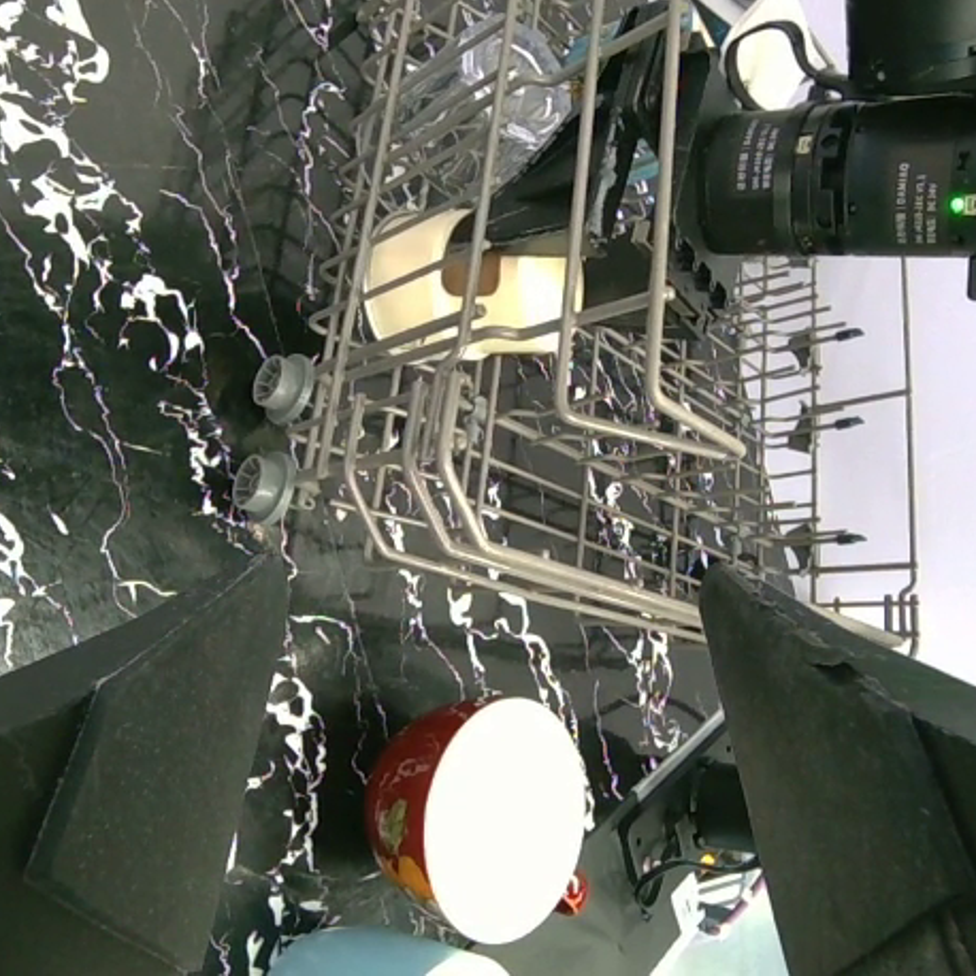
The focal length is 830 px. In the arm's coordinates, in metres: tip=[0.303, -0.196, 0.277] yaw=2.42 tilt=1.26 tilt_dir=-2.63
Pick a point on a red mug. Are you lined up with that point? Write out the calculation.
Red mug: at (474, 817)
Going straight down, the gripper lands at: (16, 631)
Gap right in the picture ≈ 0.179 m
Gap up in the picture ≈ -0.078 m
Picture right, in the arm's axes = (cos(yaw), sin(yaw)) = (cos(2.42), sin(2.42)) = (-0.751, 0.661)
Picture up, in the arm's axes = (-sin(yaw), cos(yaw)) = (-0.661, -0.751)
Move = gap right × picture right + gap up × picture up = 0.179 × (-0.751, 0.661) + (-0.078) × (-0.661, -0.751) = (-0.083, 0.177) m
Goal = tip + move = (0.303, -0.196) + (-0.083, 0.177) = (0.220, -0.019) m
Distance to move = √((-0.083)² + 0.177²) = 0.195 m
Lined up (within 0.02 m)? 0.195 ≥ 0.02, so no
